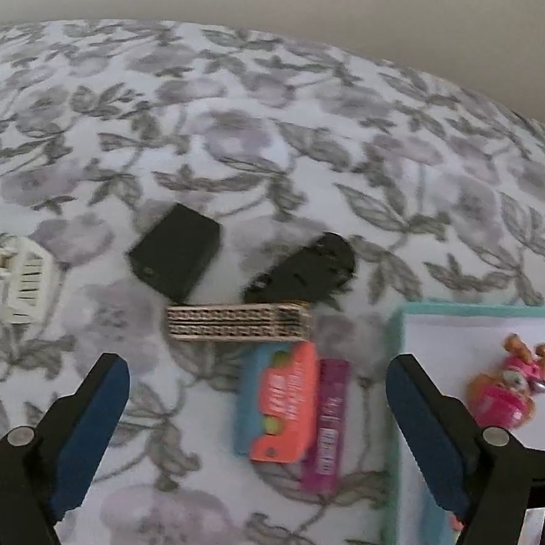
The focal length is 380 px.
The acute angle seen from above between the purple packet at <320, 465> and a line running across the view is 83 deg.
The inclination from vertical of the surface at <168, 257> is 85 deg.
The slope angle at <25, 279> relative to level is 78 deg.
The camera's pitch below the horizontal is 63 deg.
